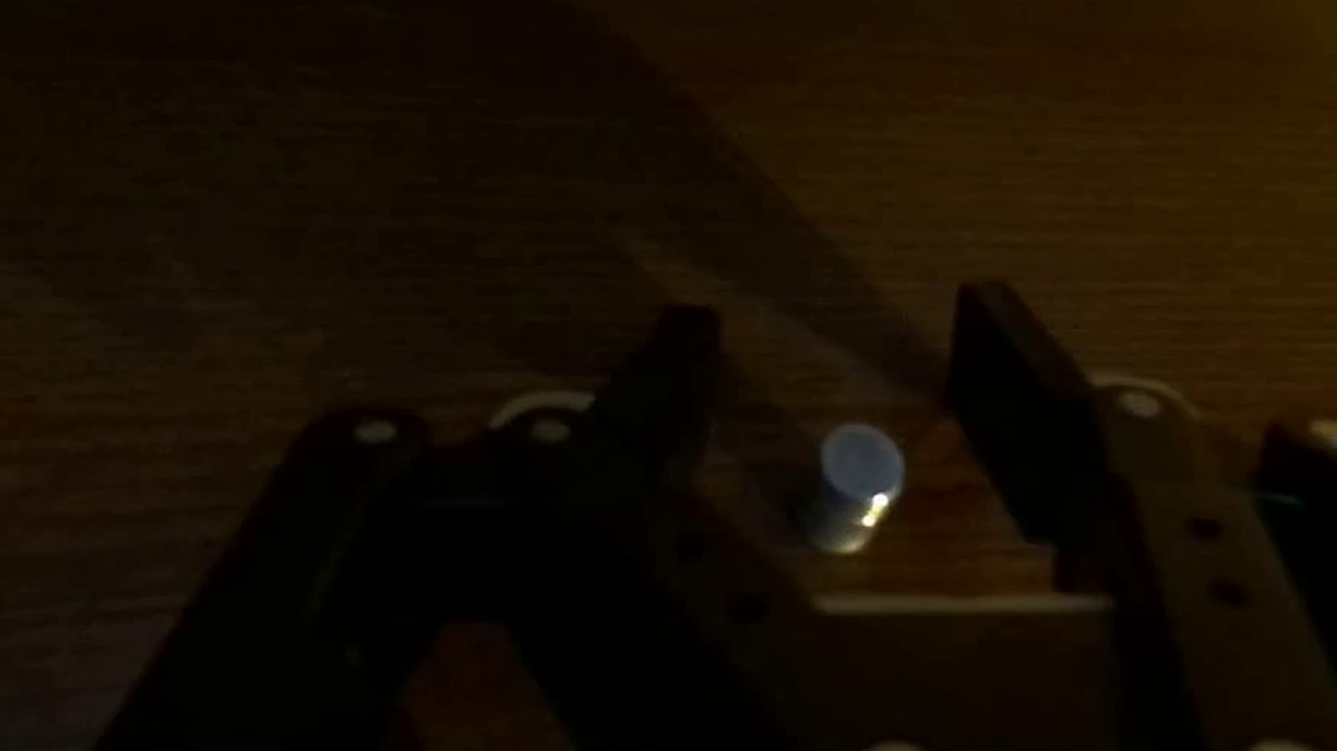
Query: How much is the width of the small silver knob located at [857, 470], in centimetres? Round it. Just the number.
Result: 1
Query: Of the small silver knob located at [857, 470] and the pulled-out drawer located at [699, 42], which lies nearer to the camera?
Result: small silver knob
